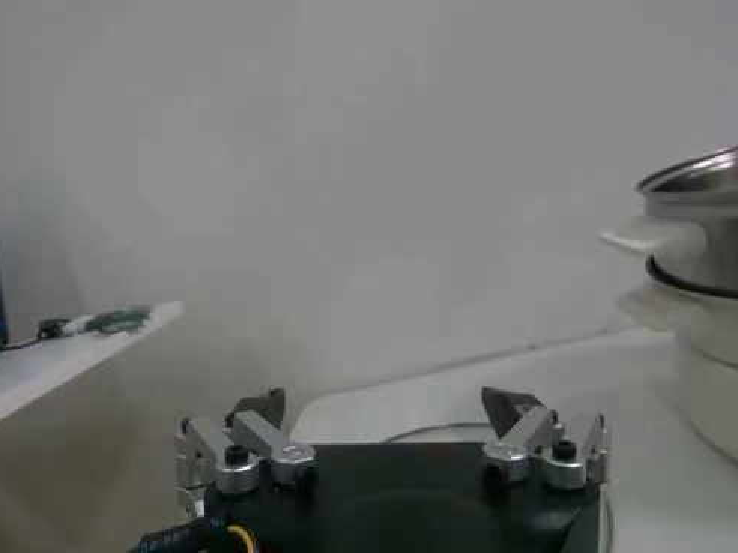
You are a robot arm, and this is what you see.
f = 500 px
Tell me if the spot at (396,305) is beyond 1200 millimetres from the camera.
Answer: no
Estimate how far from the lens the spot at (139,486) is. A rough figure will do.
Answer: 823 millimetres.
Quick one: depth of the spot at (77,131)? A rough figure will do.
Answer: The camera is 700 millimetres from the spot at (77,131).
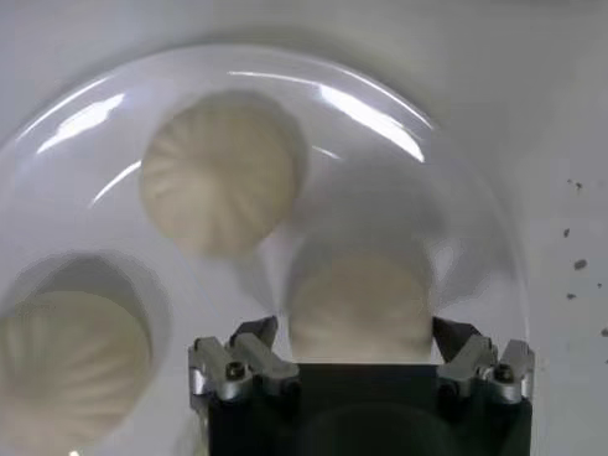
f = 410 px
Tell me if the spot at (348,203) is beyond 100 millimetres from the camera.
Answer: yes
Estimate how far from the lens the spot at (321,203) is. A rough figure will do.
Answer: 235 millimetres.
Quick one: depth of the spot at (103,122)? A rough figure will do.
Answer: The camera is 223 millimetres from the spot at (103,122).
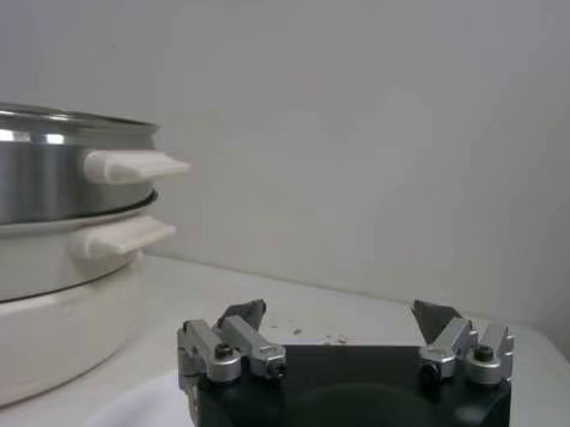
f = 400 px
Tell me if the spot at (321,189) is beyond 400 millimetres from the camera.
Answer: yes
Estimate how far from the lens the spot at (78,379) is. A rough figure will do.
Answer: 348 millimetres.
Quick one: depth of the spot at (19,404)? A rough figure will do.
Answer: The camera is 315 millimetres from the spot at (19,404).
